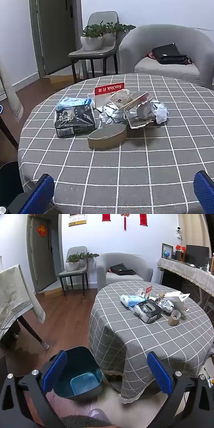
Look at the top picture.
[INFO] deeper of the grey armchair near [168, 35] and the flattened cardboard roll near [107, 136]: the grey armchair
[INFO] direct distance the blue-white wrapper near [74, 103]–the red card near [109, 89]: 3.3 inches
[INFO] far object the blue-white wrapper near [74, 103] vs the black packet near [75, 121]: the blue-white wrapper
[INFO] the flattened cardboard roll near [107, 136] size along longest axis: 2.5 inches
